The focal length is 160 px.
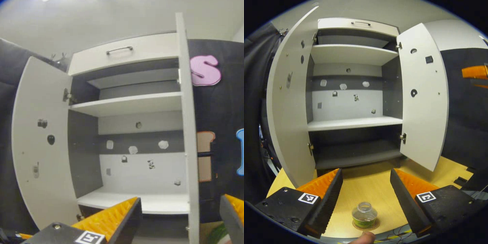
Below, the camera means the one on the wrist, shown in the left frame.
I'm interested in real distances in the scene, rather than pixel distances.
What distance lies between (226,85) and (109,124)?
0.722 m

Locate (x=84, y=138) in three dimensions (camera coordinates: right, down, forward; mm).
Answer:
(-191, 89, 769)

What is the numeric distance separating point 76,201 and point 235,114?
96.0 cm

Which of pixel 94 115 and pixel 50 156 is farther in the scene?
pixel 94 115

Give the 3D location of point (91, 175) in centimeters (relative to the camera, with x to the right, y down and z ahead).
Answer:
(-17.7, 30.6, 77.1)

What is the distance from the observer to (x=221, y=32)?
177.5 centimetres

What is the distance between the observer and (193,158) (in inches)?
8.28

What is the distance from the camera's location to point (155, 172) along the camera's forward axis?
75.7cm

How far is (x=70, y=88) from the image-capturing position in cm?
65.8

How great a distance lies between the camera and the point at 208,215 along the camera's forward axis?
70.1 centimetres

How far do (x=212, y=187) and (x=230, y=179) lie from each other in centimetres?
11.9

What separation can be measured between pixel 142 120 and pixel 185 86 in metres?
0.594

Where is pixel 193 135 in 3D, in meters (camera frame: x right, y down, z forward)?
(0.106, 0.023, 0.215)

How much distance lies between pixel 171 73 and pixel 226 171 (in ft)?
2.249

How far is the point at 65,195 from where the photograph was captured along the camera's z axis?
53.5 cm

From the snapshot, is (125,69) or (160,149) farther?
(160,149)

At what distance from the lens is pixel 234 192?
2.172 ft

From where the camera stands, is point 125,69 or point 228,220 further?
point 125,69

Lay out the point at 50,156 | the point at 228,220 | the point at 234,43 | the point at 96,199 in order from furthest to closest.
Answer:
the point at 234,43 > the point at 96,199 > the point at 50,156 > the point at 228,220

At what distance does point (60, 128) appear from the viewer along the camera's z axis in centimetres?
59.4

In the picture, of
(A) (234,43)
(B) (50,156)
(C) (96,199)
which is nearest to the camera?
(B) (50,156)

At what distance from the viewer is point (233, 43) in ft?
2.419

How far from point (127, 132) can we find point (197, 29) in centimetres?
223.9
